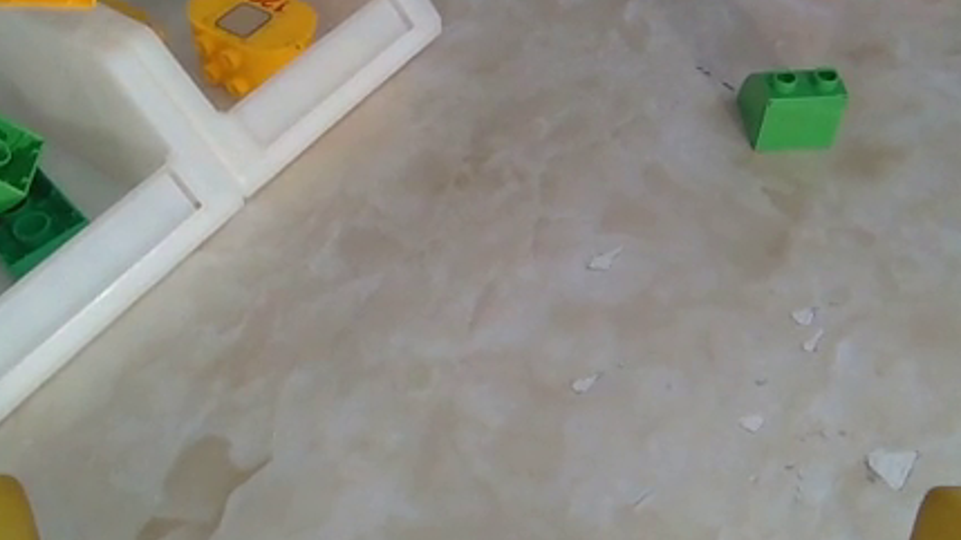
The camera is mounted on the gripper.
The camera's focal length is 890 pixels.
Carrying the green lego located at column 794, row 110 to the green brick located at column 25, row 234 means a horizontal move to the left in the frame.
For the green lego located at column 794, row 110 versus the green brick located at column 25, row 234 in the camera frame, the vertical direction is up.
